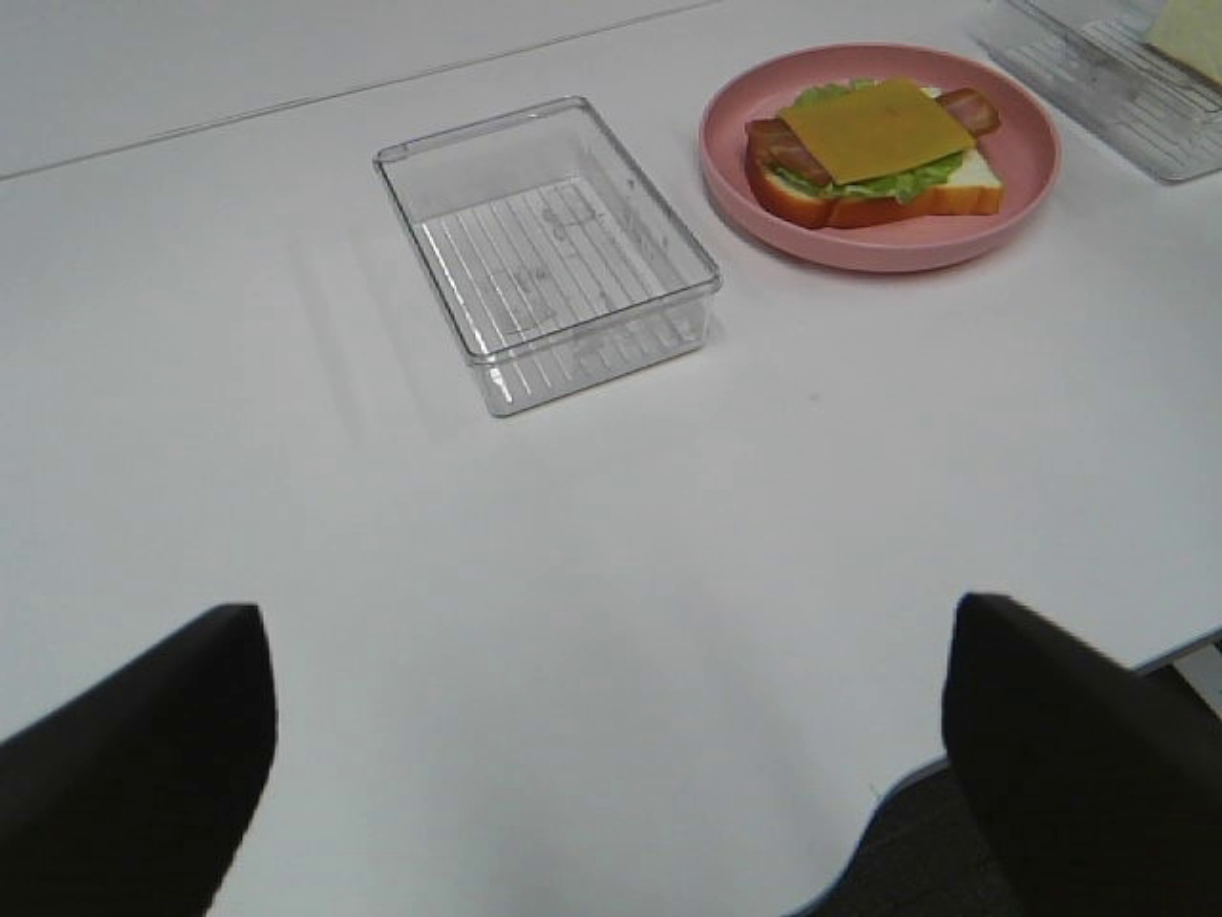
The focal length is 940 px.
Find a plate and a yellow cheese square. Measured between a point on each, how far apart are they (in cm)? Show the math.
Plate: at (1024, 148), depth ≈ 57.1 cm
Yellow cheese square: at (884, 128), depth ≈ 56.2 cm
Offset in the image plane ≈ 8.6 cm
Depth offset = 57.1 - 56.2 = 0.9 cm
Total distance = √(offset in the image plane² + depth offset²) = √(8.6² + 0.9²) = 8.6 cm
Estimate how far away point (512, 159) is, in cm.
58.1
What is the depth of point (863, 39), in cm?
69.8
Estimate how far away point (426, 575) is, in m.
0.416
